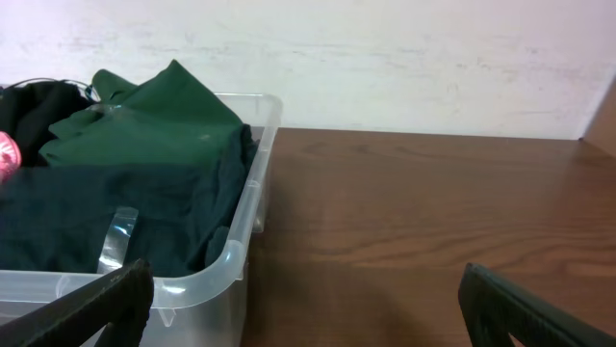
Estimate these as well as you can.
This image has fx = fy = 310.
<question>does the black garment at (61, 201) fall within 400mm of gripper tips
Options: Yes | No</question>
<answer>Yes</answer>
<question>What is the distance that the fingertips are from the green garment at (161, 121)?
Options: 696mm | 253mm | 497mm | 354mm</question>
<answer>253mm</answer>
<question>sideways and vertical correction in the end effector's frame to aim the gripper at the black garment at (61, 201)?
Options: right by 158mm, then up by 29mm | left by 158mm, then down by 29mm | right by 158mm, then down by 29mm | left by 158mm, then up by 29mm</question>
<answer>left by 158mm, then down by 29mm</answer>
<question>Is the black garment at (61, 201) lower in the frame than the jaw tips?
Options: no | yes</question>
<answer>no</answer>
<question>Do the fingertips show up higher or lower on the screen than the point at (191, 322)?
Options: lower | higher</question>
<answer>higher</answer>
